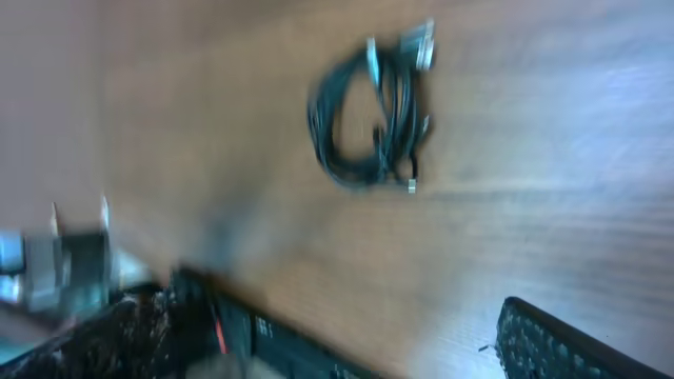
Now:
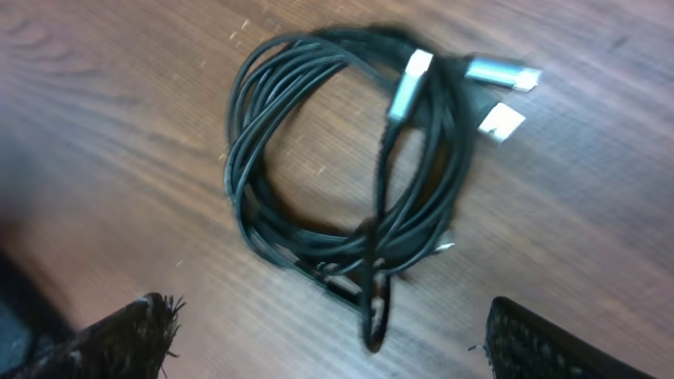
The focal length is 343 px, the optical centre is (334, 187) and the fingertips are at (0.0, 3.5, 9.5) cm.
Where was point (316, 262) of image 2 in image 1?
[371, 170]
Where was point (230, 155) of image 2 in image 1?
[314, 143]
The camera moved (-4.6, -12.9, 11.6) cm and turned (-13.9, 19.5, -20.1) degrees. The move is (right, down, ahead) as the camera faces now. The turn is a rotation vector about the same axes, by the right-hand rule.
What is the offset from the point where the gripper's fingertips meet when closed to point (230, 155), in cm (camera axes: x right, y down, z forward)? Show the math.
In image 1: (314, 143)
Lens distortion: small
Corrected for the turn = (314, 143) rotated by (13.9, -19.5, 20.1) degrees = (222, 21)
Parallax in y = 21 − 155 = -134 px
Pixels from centre = 21 − 187 = -166 px
Depth = (focal length × move down − pixels from centre × move ahead) ÷ parallax = (343 × (-12.9) − (-166) × 11.6) ÷ (-134) = (-4424.7 − (-1925.6)) ÷ (-134) = -2499.1 ÷ (-134) = 18.6 cm
Right of the camera = (x − centre x) × depth ÷ focal length = (230 − 334) × 18.6 ÷ 343 = -5.6 cm
Down from the camera = (y − centre y) × depth ÷ focal length = (155 − 187) × 18.6 ÷ 343 = -1.7 cm
Offset = (right, down, depth) − fingertips = (-5.6, -1.7, 18.6) − (0.0, 3.5, 9.5) = (-5.6, -5.2, 9.1) cm
Would the fingertips close on that exact spot? no
